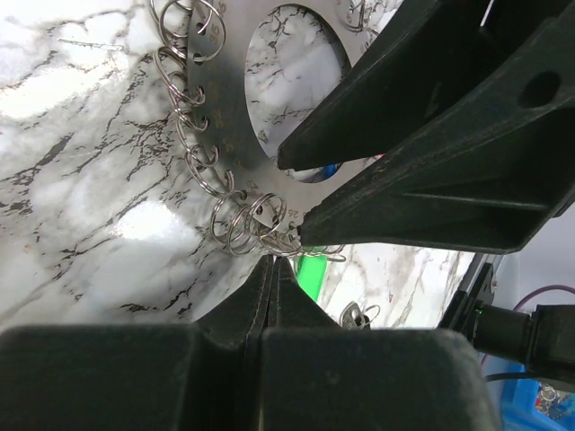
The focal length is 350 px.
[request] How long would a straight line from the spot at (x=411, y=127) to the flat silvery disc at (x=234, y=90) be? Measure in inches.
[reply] 3.0 in
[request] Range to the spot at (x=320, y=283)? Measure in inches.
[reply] 8.1 in
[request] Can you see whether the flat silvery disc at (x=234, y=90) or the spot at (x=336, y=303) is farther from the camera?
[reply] the spot at (x=336, y=303)
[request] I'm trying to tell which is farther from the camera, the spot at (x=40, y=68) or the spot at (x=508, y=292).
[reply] the spot at (x=508, y=292)
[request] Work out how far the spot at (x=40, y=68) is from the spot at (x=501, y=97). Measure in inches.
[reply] 5.0 in
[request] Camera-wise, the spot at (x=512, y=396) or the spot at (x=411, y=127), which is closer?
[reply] the spot at (x=411, y=127)
